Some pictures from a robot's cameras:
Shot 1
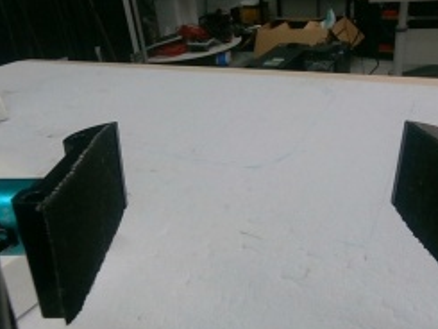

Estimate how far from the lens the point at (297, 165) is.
27.2 cm.
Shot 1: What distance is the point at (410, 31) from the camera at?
162.3 cm.
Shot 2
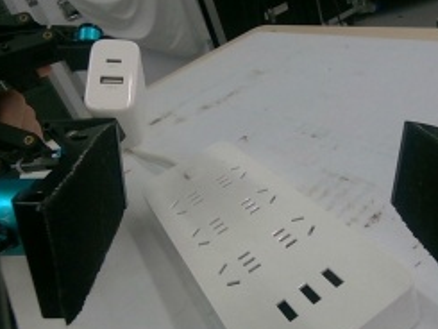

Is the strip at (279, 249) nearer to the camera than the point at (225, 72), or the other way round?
The strip at (279, 249).
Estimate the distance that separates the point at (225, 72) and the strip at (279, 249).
41.5 cm.
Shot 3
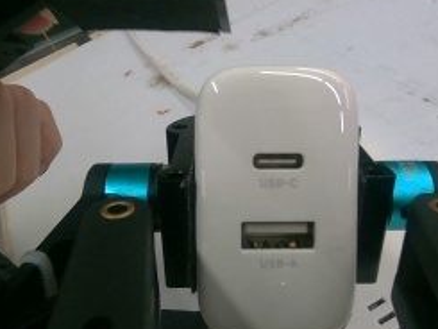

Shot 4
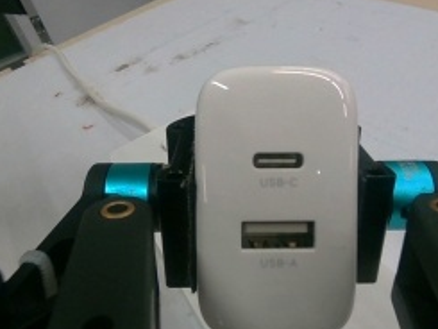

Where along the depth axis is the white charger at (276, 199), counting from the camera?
8.3 cm.
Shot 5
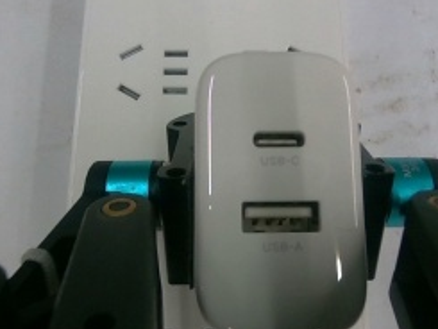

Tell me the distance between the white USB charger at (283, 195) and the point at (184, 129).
3.8 cm.
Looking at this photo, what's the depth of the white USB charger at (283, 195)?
7.2 cm.
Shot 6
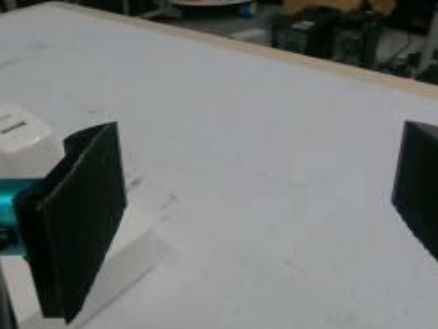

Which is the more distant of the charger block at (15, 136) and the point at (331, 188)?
The point at (331, 188).
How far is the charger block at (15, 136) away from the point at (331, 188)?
20.2 cm.
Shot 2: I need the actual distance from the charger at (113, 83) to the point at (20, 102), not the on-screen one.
10.3 cm.
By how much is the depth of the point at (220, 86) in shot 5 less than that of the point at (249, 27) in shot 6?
263.3 cm.
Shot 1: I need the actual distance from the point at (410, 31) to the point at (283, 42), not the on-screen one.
97.4 cm.
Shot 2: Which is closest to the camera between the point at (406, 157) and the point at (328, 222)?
The point at (406, 157).
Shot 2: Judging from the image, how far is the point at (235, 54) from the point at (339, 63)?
21.9 cm.
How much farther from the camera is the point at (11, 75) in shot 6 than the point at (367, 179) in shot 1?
19.7 cm.
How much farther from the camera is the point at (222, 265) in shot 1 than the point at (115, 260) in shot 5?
13.4 cm.
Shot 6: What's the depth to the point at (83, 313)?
19.2 cm.
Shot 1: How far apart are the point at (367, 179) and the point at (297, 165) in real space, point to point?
4.8 cm.
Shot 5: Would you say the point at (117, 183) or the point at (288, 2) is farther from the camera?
The point at (288, 2).
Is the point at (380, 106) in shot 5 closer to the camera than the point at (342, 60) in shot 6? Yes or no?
Yes.
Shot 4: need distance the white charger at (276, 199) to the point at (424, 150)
22.3 cm.
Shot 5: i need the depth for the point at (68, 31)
16.0 cm.
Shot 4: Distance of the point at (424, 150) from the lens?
26.4 cm.
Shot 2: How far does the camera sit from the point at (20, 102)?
27.6 cm.
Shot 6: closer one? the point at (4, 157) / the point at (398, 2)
The point at (4, 157).
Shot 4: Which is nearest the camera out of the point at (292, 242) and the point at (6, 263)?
The point at (292, 242).
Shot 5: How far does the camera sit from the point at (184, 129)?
10.0 cm.
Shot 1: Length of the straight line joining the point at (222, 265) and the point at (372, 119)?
20.0 cm.
